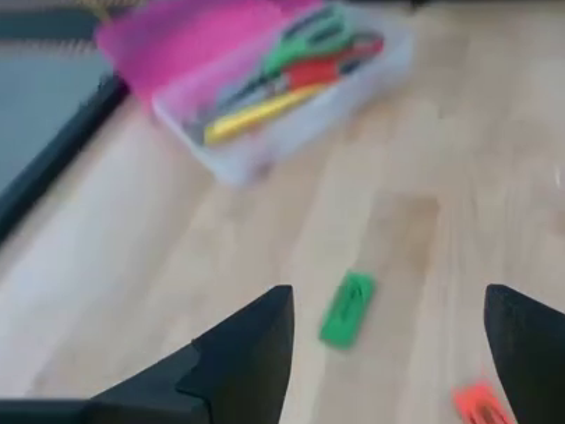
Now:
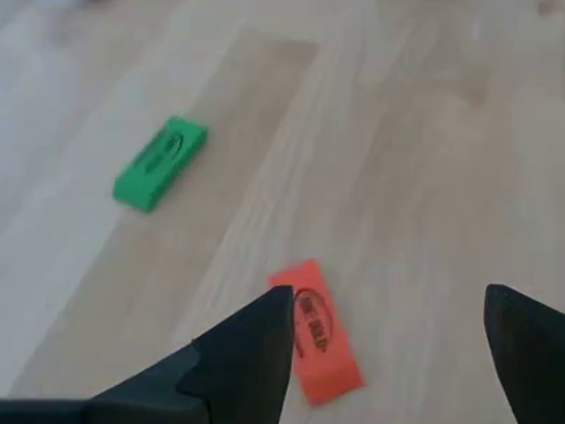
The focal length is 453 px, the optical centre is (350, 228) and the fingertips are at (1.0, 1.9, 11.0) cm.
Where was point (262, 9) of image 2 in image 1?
[387, 171]
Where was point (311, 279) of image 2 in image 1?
[486, 396]
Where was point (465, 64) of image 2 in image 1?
[556, 205]
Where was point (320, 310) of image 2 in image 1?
[499, 422]
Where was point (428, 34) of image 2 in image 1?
[521, 180]
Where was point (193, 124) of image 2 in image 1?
[365, 276]
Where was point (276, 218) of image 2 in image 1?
[444, 346]
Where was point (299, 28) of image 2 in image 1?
[419, 185]
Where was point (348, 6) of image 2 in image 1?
[452, 161]
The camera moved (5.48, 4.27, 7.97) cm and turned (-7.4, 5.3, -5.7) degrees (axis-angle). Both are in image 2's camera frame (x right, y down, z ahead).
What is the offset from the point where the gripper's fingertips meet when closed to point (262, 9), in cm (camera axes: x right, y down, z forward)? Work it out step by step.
In image 1: (387, 171)
Lens distortion: small
With the camera's turn undone = (387, 171) rotated by (7.4, -5.3, 5.7) degrees = (354, 113)
Parallax in y = 113 - 9 = 104 px
Pixels from centre = 113 - 228 = -115 px
Depth = (focal length * move down - pixels from centre * move ahead) / parallax = (453 * 4.27 - (-115) * 7.97) / 104 = (1934.31 - (-916.55)) / 104 = 2850.86 / 104 = 27.4 cm
Right of the camera ≈ -5.4 cm
Down from the camera ≈ -13.4 cm
Offset = (right, down, depth) - fingertips = (-5.4, -13.4, 27.4) - (1.0, 1.9, 11.0) = (-6.4, -15.3, 16.4) cm
Would the fingertips close on that exact spot? no
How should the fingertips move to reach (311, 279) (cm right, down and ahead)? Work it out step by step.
In image 1: (486, 396)
Lens distortion: small
With the camera's turn undone = (486, 396) rotated by (7.4, -5.3, 5.7) degrees = (424, 339)
Parallax in x = 424 - 311 = 113 px
Pixels from centre = 424 - 350 = 74 px
Depth = (focal length * move right - pixels from centre * move ahead) / parallax = (453 * 5.48 - 74 * 7.97) / 113 = (2482.44 - 589.78) / 113 = 1892.66 / 113 = 16.7 cm
Right of the camera = (x - centre x) * depth / focal length = (311 - 350) * 16.7 / 453 = -1.4 cm
Down from the camera = (y - centre y) * depth / focal length = (279 - 228) * 16.7 / 453 = 1.9 cm
Offset = (right, down, depth) - fingertips = (-1.4, 1.9, 16.7) - (1.0, 1.9, 11.0) = (-2.4, 0.0, 5.7) cm
Would the fingertips close on that exact spot? no
